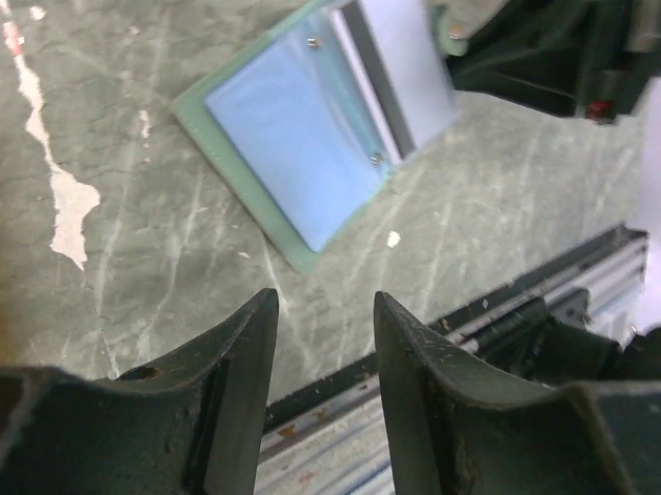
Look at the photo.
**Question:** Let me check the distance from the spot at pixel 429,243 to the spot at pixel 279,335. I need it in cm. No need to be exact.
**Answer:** around 13 cm

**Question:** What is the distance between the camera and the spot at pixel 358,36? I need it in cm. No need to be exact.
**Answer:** around 20 cm

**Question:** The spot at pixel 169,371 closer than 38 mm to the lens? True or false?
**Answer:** false

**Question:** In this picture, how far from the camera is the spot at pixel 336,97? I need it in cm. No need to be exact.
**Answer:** around 22 cm

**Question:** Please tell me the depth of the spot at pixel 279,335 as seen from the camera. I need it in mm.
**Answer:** around 226 mm

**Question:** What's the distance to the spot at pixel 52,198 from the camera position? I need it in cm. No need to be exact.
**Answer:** around 15 cm

